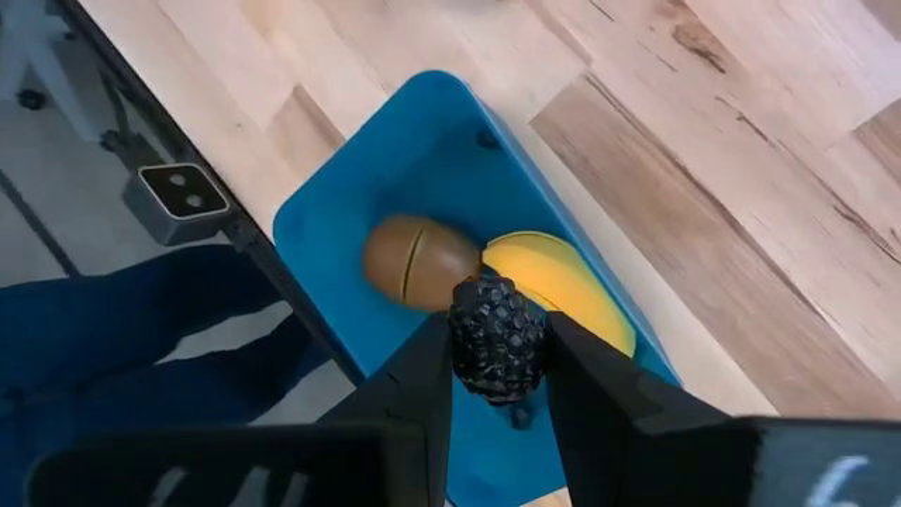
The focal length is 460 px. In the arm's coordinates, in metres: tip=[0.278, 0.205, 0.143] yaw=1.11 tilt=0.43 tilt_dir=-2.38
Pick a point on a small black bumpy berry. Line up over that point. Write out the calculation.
Small black bumpy berry: at (496, 321)
Where the gripper would land: (504, 330)
Offset right in the image ~ 0.002 m
Offset up in the image ~ 0.007 m
Image right, in the arm's axes = (cos(yaw), sin(yaw)) = (cos(1.11), sin(1.11)) = (0.445, 0.896)
Image up, in the arm's axes = (-sin(yaw), cos(yaw)) = (-0.896, 0.445)
Move = offset right * image right + offset up * image up = 0.002 * (0.445, 0.896) + 0.007 * (-0.896, 0.445) = (-0.005, 0.005) m
Target = tip + move = (0.278, 0.205) + (-0.005, 0.005) = (0.273, 0.210) m
Length of the move = sqrt((-0.005)**2 + 0.005**2) = 0.007 m
Lined up before moving (within 0.02 m)? 0.007 < 0.02, so yes
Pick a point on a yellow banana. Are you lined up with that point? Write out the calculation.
Yellow banana: at (530, 255)
Where the gripper would land: (504, 330)
Offset right in the image ~ -0.025 m, ignoring height (the point only appears right of the landing spot because of the viewpoint)
Offset up in the image ~ -0.009 m, ignoring height (the point only appears above the landing spot because of the viewpoint)
Image right, in the arm's axes = (cos(yaw), sin(yaw)) = (cos(1.11), sin(1.11)) = (0.445, 0.896)
Image up, in the arm's axes = (-sin(yaw), cos(yaw)) = (-0.896, 0.445)
Move = offset right * image right + offset up * image up = -0.025 * (0.445, 0.896) + (-0.009) * (-0.896, 0.445) = (-0.003, -0.026) m
Target = tip + move = (0.278, 0.205) + (-0.003, -0.026) = (0.275, 0.179) m
Length of the move = sqrt((-0.003)**2 + (-0.026)**2) = 0.026 m
Lined up (within 0.02 m)? 0.026 >= 0.02, so no
